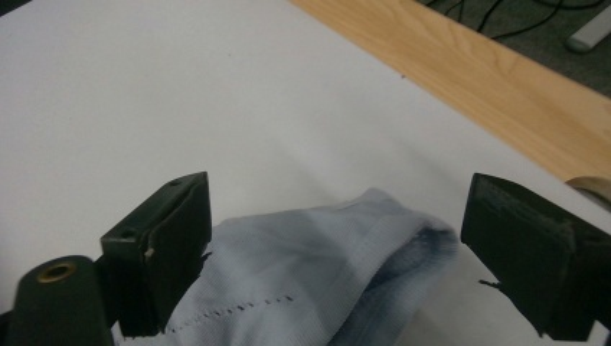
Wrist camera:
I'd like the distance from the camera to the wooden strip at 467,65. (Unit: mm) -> 266
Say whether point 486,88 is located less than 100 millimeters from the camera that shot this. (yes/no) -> No
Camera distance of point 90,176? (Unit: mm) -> 240
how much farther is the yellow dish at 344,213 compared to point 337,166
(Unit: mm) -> Not in this picture
